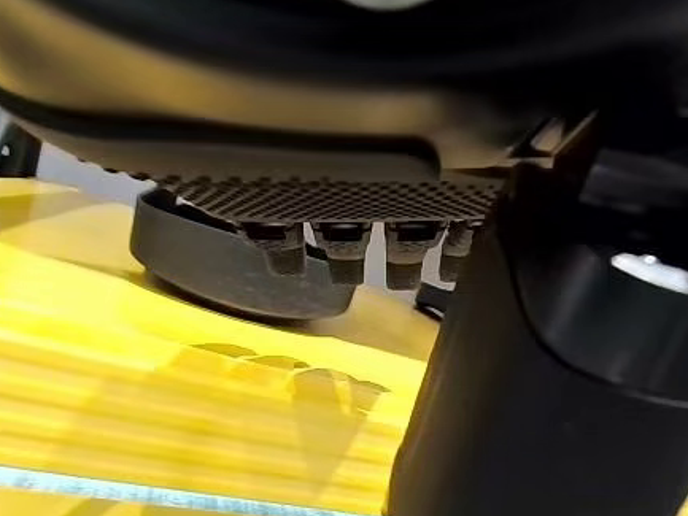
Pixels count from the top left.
Tell me if the spot at (375, 194) is farther away than the spot at (92, 15). Write 1 for yes and 0 for no. 1
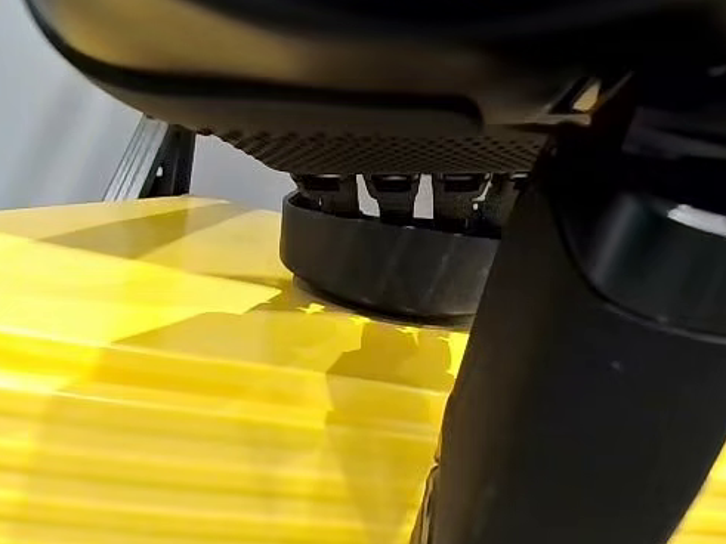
Tell me if the spot at (695, 522) is farther away than the spot at (500, 169). Write 1 for yes and 0 for no. 1
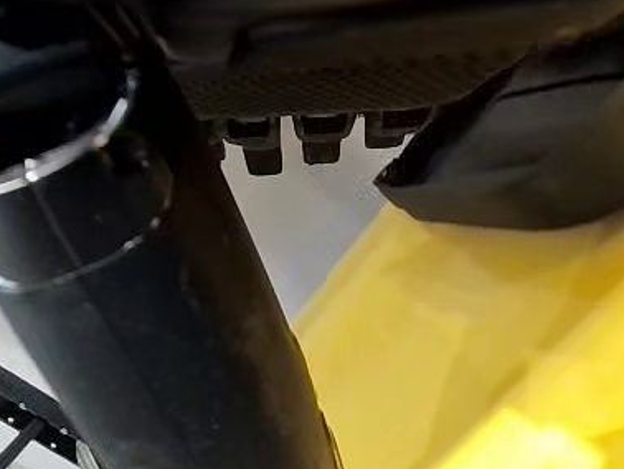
Tell me if the spot at (236, 238) is farther away than the spot at (23, 430). Write 1 for yes and 0 for no. 0
